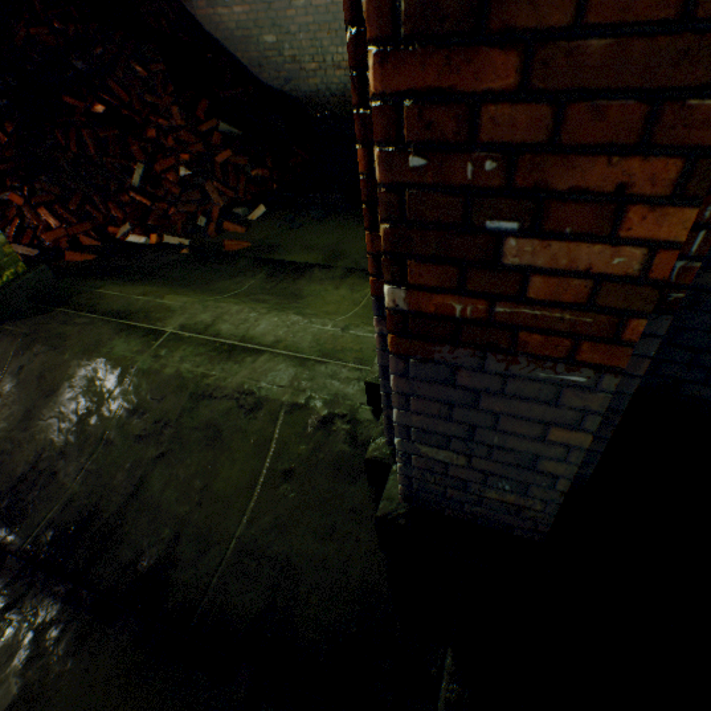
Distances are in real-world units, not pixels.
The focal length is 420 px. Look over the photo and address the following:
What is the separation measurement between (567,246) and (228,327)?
2852 mm

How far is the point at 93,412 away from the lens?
10.3 feet

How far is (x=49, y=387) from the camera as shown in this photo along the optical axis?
3327 mm

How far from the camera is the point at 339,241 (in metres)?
5.14

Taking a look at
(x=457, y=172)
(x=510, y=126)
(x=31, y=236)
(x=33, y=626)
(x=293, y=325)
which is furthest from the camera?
(x=31, y=236)

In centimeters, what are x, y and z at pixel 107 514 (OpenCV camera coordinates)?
(-155, 99, 270)

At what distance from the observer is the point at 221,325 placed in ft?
11.2

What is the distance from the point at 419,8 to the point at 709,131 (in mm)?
554

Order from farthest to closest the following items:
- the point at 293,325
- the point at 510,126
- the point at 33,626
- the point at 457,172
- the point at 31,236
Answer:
the point at 31,236
the point at 293,325
the point at 33,626
the point at 457,172
the point at 510,126

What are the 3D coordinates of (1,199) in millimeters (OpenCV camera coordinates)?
(-4492, -1988, 5369)

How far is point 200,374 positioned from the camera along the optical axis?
119 inches

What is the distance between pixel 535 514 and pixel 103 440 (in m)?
2.81

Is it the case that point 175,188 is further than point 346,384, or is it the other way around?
point 175,188

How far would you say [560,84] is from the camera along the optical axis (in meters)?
0.75

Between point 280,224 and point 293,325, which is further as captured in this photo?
point 280,224

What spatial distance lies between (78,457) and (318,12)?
6.13 meters

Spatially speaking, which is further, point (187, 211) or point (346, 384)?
point (187, 211)

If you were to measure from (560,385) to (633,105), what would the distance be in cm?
74

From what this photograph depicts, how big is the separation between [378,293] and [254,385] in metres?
1.56

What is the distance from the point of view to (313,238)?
5.25 meters

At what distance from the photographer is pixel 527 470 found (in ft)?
5.14

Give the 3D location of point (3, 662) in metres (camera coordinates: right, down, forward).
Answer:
(-1.86, 1.62, 2.31)

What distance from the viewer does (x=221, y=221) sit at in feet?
18.9
